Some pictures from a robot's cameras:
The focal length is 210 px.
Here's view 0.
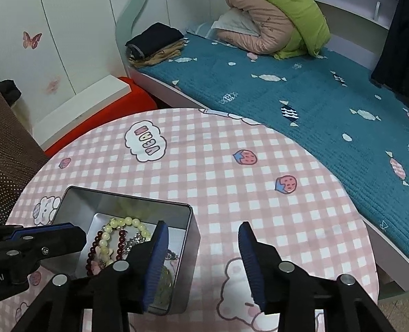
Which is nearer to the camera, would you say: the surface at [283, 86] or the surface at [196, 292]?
the surface at [196, 292]
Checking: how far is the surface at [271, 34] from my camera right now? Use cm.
98.1 cm
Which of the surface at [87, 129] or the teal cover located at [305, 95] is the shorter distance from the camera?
the teal cover located at [305, 95]
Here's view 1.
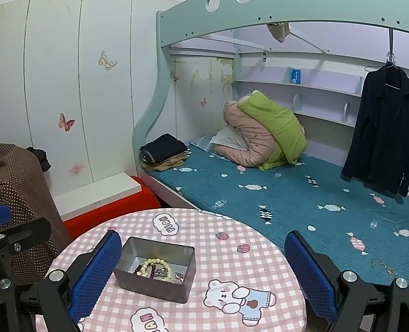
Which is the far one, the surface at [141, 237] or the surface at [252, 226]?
the surface at [252, 226]
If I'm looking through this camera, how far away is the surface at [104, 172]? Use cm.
149.9 cm
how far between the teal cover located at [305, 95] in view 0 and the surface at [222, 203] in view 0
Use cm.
82.0 cm
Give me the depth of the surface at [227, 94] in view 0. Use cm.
86.3 cm
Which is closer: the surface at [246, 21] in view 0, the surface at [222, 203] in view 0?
the surface at [222, 203] in view 0
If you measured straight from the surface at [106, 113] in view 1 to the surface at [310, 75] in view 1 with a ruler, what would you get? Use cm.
166.2 cm
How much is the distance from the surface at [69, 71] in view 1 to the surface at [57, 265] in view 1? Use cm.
126.8 cm
